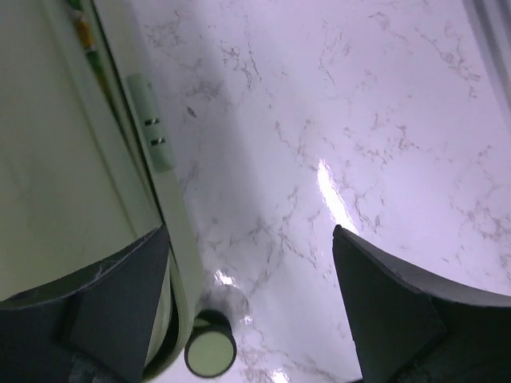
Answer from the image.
Input: left shift needed to align gripper with the caster wheel at pixel (210, 350)? Yes or no?
Output: Yes
